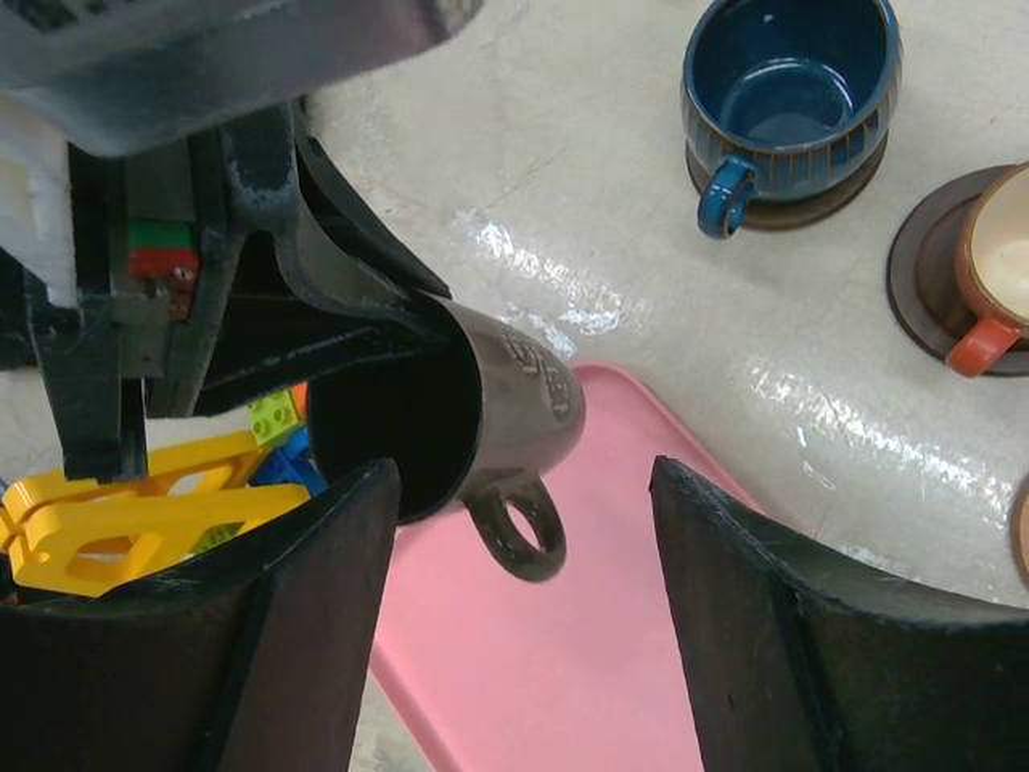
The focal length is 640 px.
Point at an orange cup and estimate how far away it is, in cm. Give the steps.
Pixel: (991, 256)
Opposite edges: (986, 370), (1000, 178)
Size in the image = √((1000 - 986)² + (370 - 178)²) = 193 px
Actual size ≈ 6.8 cm
Distance from the camera = focal length × actual size / size in the image = 640 × 6.8 / 193 = 22.5 cm
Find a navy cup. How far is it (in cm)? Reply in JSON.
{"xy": [791, 81], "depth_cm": 29.4}
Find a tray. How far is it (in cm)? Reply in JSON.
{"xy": [508, 676], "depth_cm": 33.3}
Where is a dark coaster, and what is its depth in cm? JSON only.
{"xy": [762, 216], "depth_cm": 29.8}
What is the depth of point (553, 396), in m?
0.20
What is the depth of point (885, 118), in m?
0.24
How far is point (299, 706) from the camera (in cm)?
8.8
